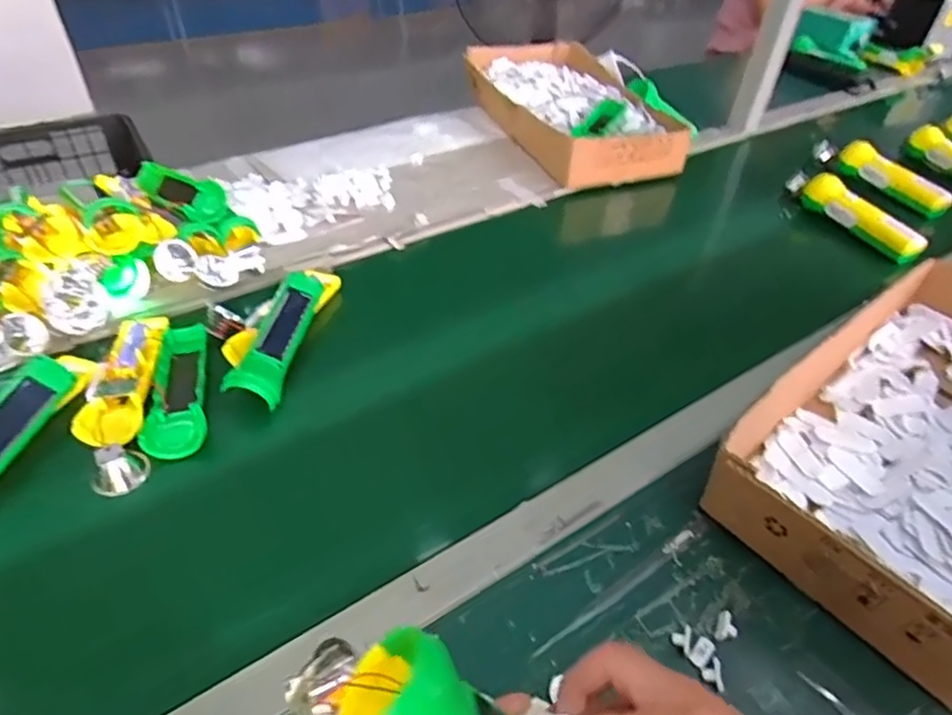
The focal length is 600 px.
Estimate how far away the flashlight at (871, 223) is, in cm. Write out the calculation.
Opposite edges: (806, 182), (923, 252)
Actual size ≈ 19.5 cm
Size in pixels = √((923 − 806)² + (252 − 182)²) = 136 px
Distance = focal length × actual size / size in pixels = 600 × 19.5 / 136 = 86.0 cm
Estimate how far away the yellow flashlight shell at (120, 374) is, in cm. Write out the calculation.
Opposite edges: (158, 316), (95, 448)
Actual size ≈ 13.9 cm
Size in pixels = √((158 − 95)² + (448 − 316)²) = 146 px
Distance = focal length × actual size / size in pixels = 600 × 13.9 / 146 = 57.1 cm
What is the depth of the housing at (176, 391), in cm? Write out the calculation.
Opposite edges: (201, 323), (166, 460)
Actual size ≈ 13.5 cm
Size in pixels = √((201 − 166)² + (460 − 323)²) = 141 px
Distance = focal length × actual size / size in pixels = 600 × 13.5 / 141 = 57.4 cm
